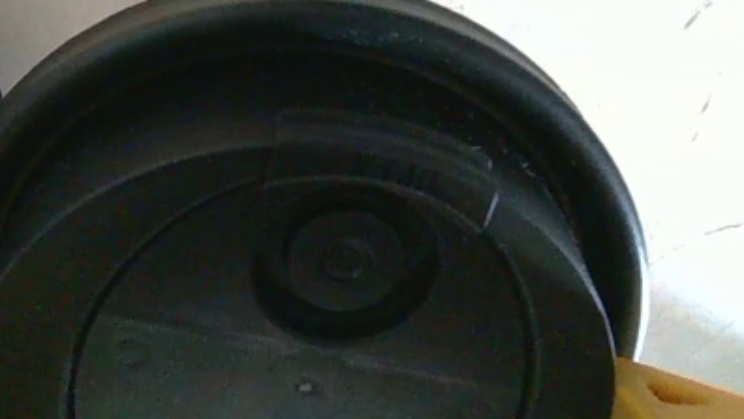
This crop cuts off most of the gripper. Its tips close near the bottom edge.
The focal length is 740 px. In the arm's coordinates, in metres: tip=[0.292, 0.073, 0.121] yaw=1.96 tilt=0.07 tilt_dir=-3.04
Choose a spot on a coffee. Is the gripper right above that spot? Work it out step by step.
Coffee: at (309, 316)
Where the gripper would land: (292, 408)
Offset right in the image: about 0.002 m
Offset up in the image: about 0.020 m
Image right, in the arm's axes = (cos(yaw), sin(yaw)) = (cos(1.96), sin(1.96)) = (-0.379, 0.925)
Image up, in the arm's axes = (-sin(yaw), cos(yaw)) = (-0.925, -0.379)
Move = offset right * image right + offset up * image up = 0.002 * (-0.379, 0.925) + 0.020 * (-0.925, -0.379) = (-0.019, -0.006) m
Goal = tip + move = (0.292, 0.073) + (-0.019, -0.006) = (0.273, 0.067) m
Distance to move = sqrt((-0.019)^2 + (-0.006)^2) = 0.01992 m
Lined up (within 0.02 m)? 0.01992 < 0.02, so yes
